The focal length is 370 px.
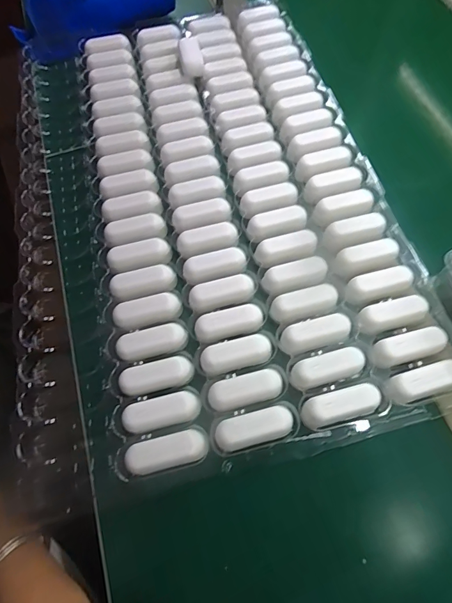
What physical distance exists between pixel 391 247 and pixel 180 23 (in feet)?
1.395

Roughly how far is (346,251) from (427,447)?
0.235 metres

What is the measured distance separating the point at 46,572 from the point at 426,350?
1.140ft

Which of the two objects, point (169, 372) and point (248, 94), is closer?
point (169, 372)

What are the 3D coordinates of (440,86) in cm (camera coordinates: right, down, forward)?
(55.6, -55.9, 88.4)

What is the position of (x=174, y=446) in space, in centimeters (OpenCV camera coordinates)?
(-4.0, 11.1, 30.8)

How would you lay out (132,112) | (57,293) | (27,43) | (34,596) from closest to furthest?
1. (34,596)
2. (57,293)
3. (132,112)
4. (27,43)

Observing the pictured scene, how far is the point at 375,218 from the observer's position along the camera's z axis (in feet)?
1.207

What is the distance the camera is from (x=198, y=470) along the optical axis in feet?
1.093

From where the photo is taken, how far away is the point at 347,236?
36.7 cm

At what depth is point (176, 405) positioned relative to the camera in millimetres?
320

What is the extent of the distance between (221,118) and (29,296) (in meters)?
0.293

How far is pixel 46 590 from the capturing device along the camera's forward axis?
0.299 metres

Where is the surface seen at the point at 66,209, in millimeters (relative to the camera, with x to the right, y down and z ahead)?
(-182, -108, 416)

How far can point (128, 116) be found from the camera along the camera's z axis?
430 mm

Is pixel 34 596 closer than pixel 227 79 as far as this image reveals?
Yes

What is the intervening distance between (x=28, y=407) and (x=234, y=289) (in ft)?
0.663

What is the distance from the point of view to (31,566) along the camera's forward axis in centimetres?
30.9

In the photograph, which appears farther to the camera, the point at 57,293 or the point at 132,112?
the point at 132,112

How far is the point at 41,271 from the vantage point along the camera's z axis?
1.286 feet

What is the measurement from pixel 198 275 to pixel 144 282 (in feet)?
0.173

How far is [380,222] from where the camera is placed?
0.365 m

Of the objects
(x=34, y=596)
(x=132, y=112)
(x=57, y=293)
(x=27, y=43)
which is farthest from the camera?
(x=27, y=43)
